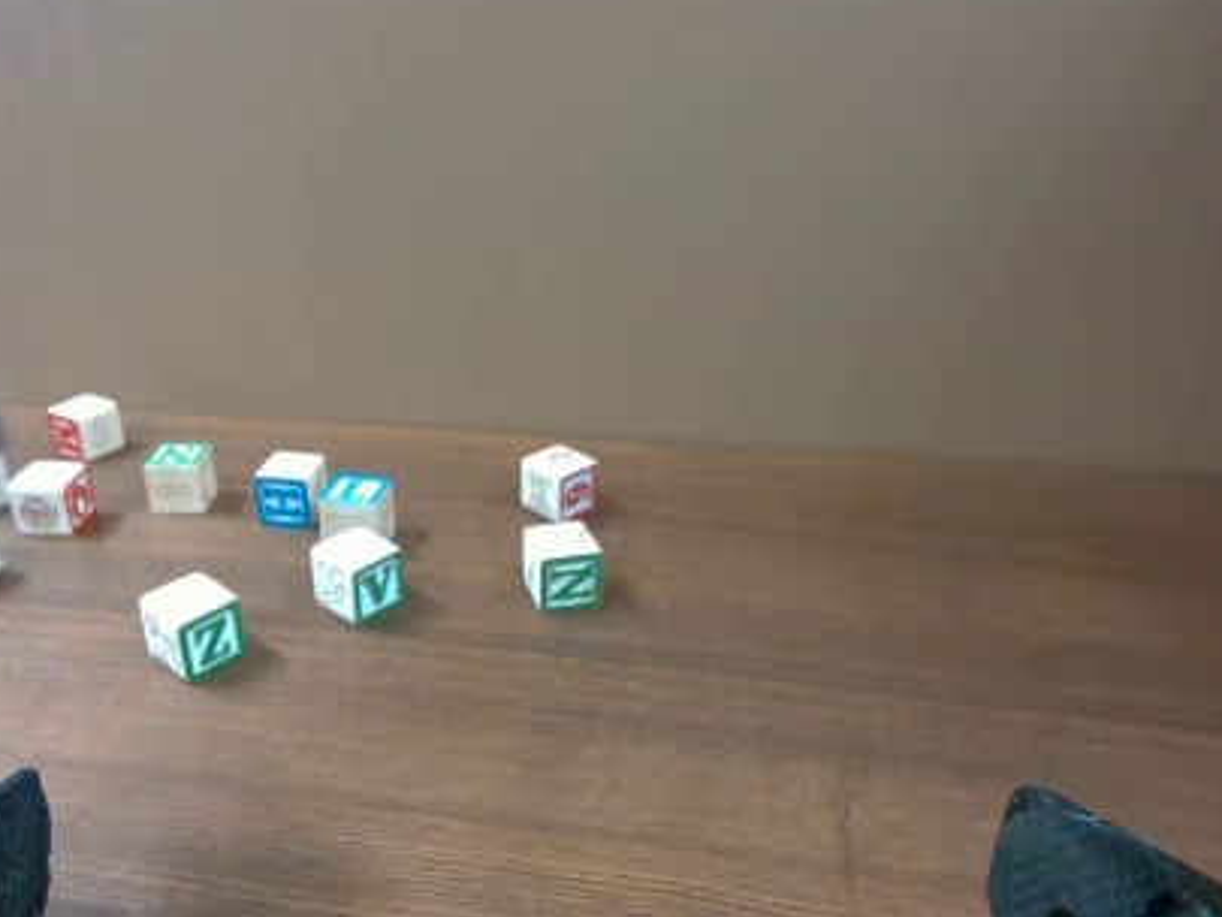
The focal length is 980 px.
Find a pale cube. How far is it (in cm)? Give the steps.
Position in the image: (191, 610)
Opposite edges: (149, 647), (236, 604)
Apparent size = √((236 - 149)² + (647 - 604)²) = 97 px
Real size ≈ 4.1 cm
Distance from the camera = focal length · real size / apparent size = 980 · 4.1 / 97 = 41.4 cm
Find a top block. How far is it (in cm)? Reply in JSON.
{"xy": [553, 475], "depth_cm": 52.6}
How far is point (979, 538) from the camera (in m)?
0.525
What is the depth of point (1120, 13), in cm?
49.8
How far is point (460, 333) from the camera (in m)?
0.623
